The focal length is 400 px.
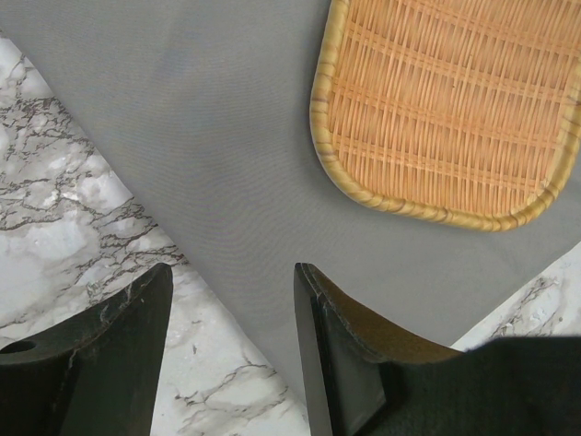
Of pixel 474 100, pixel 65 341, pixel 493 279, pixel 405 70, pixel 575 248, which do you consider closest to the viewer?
pixel 65 341

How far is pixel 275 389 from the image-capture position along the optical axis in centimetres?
28.5

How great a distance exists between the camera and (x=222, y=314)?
0.263 meters

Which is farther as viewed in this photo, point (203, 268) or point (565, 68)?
point (565, 68)

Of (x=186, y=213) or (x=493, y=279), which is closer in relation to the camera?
(x=186, y=213)

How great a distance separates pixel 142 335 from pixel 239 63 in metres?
0.177

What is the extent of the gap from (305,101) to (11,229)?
0.189 meters

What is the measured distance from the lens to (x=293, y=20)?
23.8 centimetres

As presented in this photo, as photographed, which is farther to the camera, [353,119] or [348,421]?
[353,119]

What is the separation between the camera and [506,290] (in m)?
0.313

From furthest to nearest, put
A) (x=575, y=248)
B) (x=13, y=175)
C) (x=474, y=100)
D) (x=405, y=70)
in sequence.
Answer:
(x=575, y=248) > (x=474, y=100) > (x=405, y=70) > (x=13, y=175)

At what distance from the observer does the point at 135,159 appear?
22.2 cm

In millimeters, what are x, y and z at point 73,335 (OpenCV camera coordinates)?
(-44, 24, 77)

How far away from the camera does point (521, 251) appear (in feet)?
1.025

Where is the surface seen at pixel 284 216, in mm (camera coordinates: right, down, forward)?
(-4, -1, 254)

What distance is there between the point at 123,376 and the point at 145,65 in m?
0.182

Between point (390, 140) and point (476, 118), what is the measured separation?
69 mm

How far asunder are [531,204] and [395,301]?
11.8 cm

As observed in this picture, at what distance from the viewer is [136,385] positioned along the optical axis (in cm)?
9.8

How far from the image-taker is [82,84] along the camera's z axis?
0.210 metres

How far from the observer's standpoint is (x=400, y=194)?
261 millimetres

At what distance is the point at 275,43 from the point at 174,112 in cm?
7.3

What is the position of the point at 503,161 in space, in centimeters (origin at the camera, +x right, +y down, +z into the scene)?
(14.7, -3.9, 29.1)
